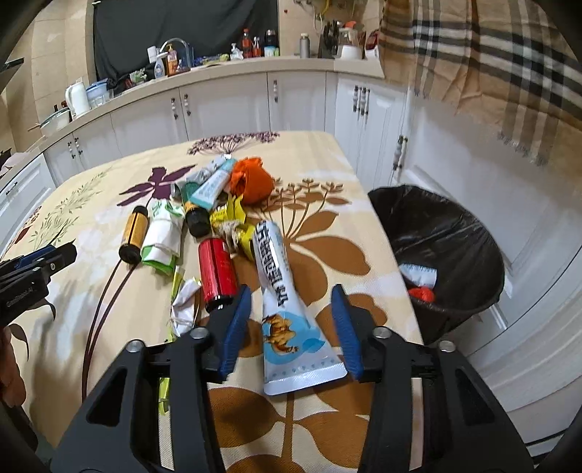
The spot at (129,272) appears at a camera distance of 16.1 centimetres.
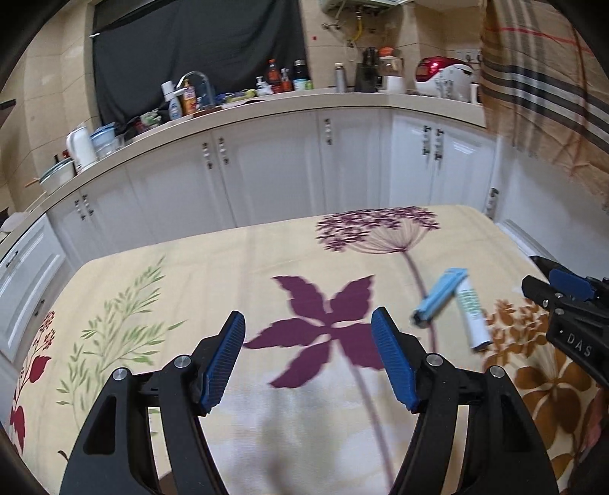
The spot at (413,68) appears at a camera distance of 91.0 centimetres.
